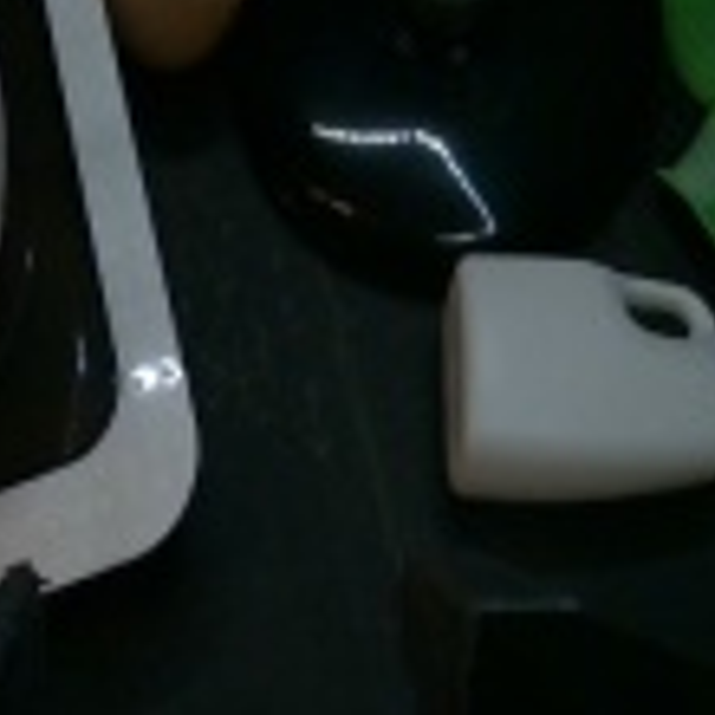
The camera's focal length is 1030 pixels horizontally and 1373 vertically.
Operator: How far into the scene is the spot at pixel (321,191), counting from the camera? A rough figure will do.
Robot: Around 29 cm
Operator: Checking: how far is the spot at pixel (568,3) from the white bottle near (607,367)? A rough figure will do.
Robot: Around 9 cm
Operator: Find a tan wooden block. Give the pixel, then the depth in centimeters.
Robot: I don't see any tan wooden block in this image.
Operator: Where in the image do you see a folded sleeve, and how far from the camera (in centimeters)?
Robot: I'd need a view that shows the folded sleeve, and this one doesn't.
